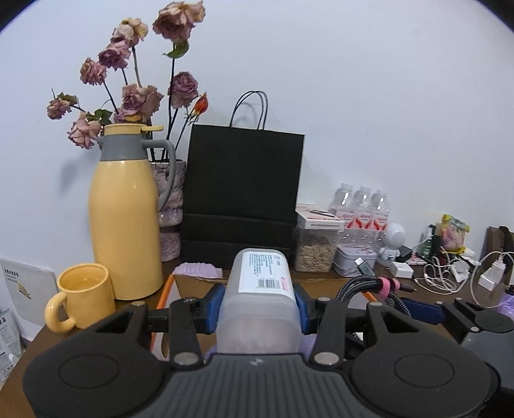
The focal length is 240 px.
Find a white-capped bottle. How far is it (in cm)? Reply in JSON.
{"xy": [341, 208], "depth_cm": 62.7}
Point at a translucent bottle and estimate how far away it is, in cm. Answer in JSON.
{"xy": [259, 315], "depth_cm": 10.0}
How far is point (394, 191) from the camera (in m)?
0.662
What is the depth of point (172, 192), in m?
0.504
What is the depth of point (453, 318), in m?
0.144
